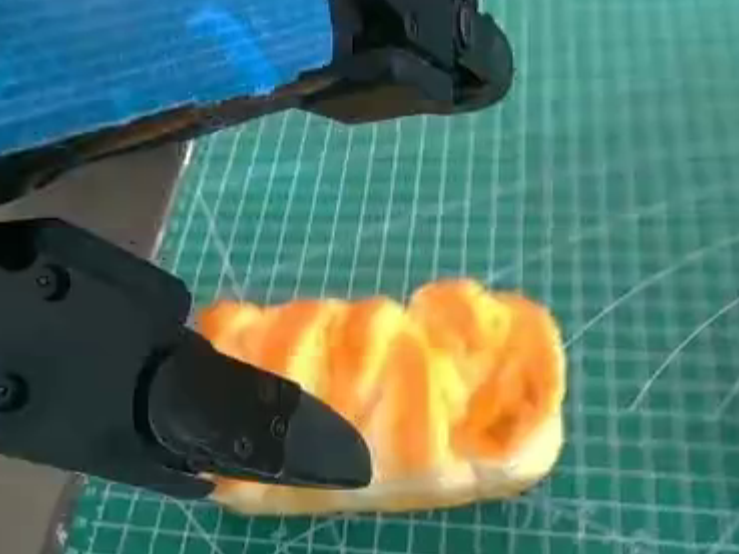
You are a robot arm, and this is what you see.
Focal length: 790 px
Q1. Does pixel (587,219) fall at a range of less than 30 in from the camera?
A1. Yes.

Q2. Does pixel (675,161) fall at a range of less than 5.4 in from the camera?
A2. No.

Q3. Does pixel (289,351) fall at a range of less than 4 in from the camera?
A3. No.

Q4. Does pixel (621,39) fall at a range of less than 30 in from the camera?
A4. Yes.

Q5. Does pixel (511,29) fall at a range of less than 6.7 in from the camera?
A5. No.

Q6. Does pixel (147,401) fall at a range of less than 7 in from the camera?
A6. Yes.

